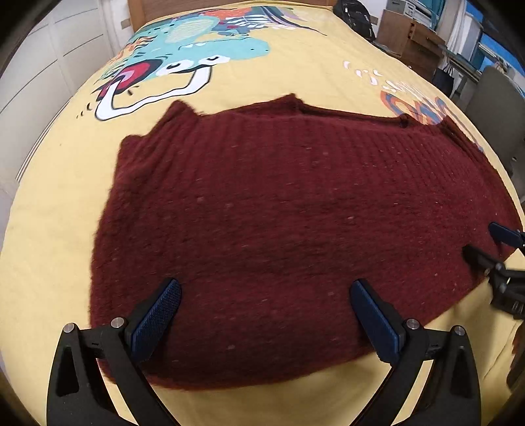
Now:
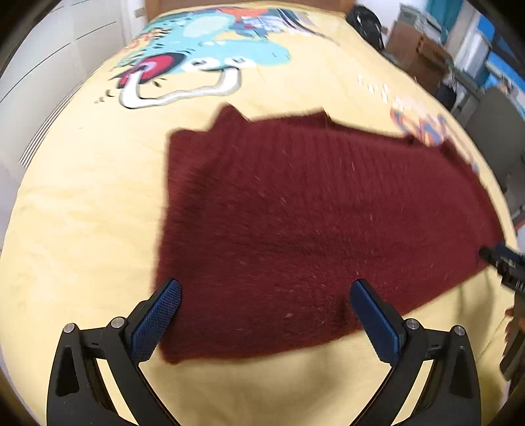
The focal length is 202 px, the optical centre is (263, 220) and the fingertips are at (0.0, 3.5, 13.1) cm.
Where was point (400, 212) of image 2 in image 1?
[392, 207]
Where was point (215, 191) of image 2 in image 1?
[151, 200]
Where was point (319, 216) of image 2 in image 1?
[274, 222]
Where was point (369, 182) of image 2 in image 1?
[348, 171]
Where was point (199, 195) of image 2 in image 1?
[132, 204]
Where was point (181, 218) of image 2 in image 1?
[112, 231]
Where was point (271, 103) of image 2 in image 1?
[237, 96]
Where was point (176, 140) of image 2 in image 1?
[123, 148]
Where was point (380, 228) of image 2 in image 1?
[364, 231]
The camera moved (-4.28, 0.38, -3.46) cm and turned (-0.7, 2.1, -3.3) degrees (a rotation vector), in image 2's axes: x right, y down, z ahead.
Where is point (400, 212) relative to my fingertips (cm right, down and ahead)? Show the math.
Same point in image 1: (392, 207)
Lens distortion: too large to triangulate
Estimated depth ≈ 17.3 cm
Right of the camera ≈ 14.1 cm
Down from the camera ≈ -0.8 cm
From the fingertips = (right, down, depth) - fingertips = (14.1, -0.8, 17.3) - (0.0, 3.5, 13.1) = (14.1, -4.3, 4.2) cm
Would closing now pinch that exact spot? no
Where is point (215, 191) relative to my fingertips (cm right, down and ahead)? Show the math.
Same point in image 1: (151, 200)
Lens distortion: too large to triangulate
Estimated depth ≈ 15.3 cm
Right of the camera ≈ -3.8 cm
Down from the camera ≈ -2.3 cm
From the fingertips = (right, down, depth) - fingertips = (-3.8, -2.3, 15.3) - (0.0, 3.5, 13.1) = (-3.8, -5.8, 2.2) cm
Would closing now pinch that exact spot? no
